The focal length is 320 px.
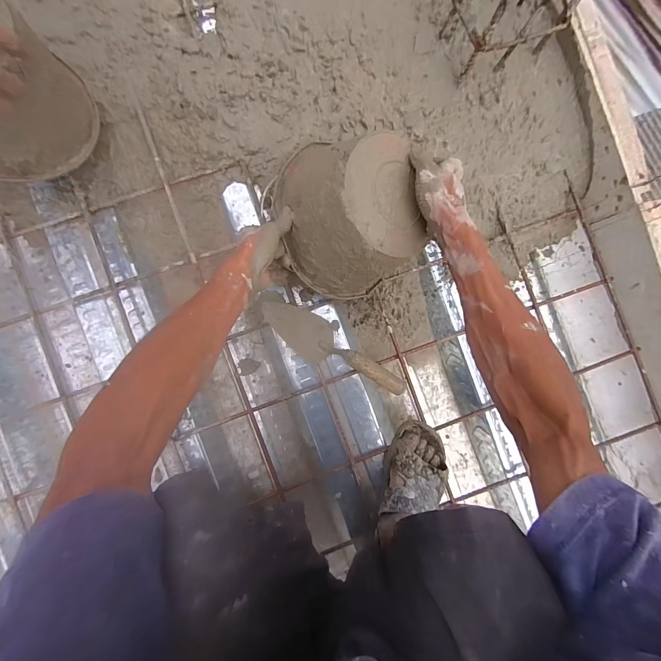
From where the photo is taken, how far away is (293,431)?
0.66m

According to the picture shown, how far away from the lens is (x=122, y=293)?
1.979 ft

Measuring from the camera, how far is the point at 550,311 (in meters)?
0.68

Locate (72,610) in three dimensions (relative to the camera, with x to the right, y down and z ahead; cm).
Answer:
(-13.1, 14.3, 16.3)

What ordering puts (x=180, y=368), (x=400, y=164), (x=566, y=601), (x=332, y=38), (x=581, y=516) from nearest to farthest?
(x=566, y=601) → (x=581, y=516) → (x=180, y=368) → (x=400, y=164) → (x=332, y=38)

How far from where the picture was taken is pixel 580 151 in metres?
0.62

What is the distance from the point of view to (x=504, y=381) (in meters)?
0.35

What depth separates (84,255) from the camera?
1.970 feet

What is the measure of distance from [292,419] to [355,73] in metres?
0.68

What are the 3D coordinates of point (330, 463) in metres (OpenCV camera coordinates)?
(0.000, 0.253, 0.612)

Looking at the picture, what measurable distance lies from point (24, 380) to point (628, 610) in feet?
2.95

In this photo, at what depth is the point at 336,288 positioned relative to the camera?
21.00 inches

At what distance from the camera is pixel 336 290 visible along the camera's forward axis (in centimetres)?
53.9

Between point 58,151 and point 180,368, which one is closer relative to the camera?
point 180,368

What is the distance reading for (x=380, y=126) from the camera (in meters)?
0.60

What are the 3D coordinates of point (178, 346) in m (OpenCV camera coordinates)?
(-0.145, 0.016, 0.306)

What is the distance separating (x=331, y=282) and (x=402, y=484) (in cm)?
37.6

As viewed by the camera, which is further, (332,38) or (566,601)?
(332,38)

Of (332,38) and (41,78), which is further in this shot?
(332,38)

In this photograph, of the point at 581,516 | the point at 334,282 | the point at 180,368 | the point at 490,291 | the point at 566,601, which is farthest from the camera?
the point at 334,282

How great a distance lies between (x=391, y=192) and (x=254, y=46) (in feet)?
1.51

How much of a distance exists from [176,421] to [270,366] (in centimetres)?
35.3

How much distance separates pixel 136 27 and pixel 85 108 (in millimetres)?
197
